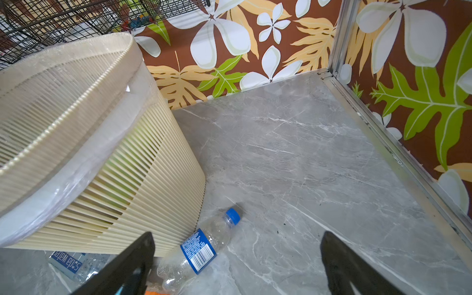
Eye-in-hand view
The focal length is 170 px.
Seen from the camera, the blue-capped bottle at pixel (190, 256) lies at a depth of 10.6 inches.
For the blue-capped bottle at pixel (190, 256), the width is 2.1 inches.
